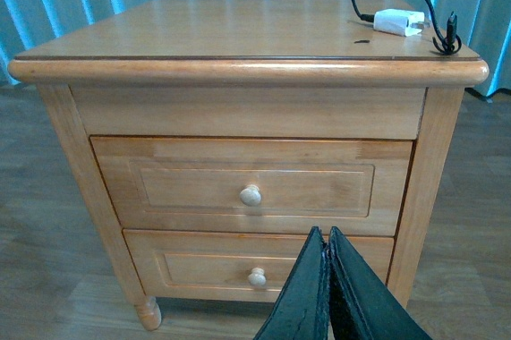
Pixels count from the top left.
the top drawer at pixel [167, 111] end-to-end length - 36.9 centimetres
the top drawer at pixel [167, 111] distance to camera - 38.6 centimetres
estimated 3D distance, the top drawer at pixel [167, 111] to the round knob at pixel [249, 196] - 13.2 centimetres
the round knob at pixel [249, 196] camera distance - 41.9 centimetres
